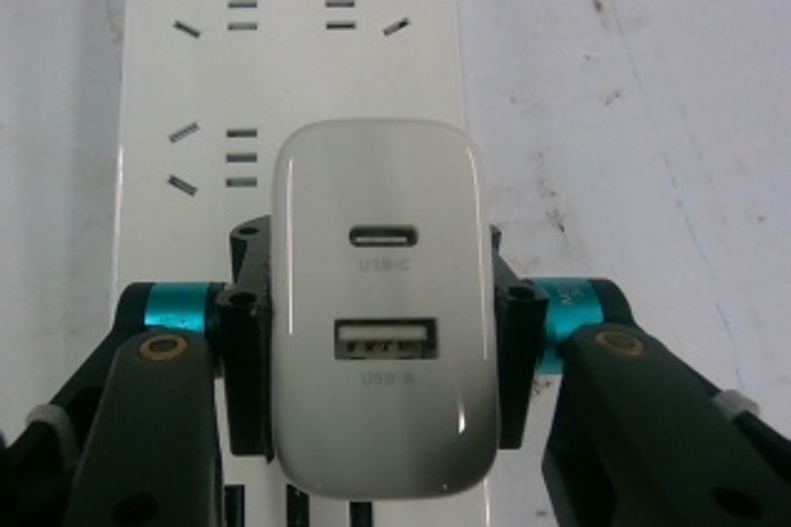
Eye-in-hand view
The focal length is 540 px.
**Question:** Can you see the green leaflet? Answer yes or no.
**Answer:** no

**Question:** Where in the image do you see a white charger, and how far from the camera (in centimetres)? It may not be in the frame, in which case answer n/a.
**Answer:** <383, 310>, 8.4 centimeters

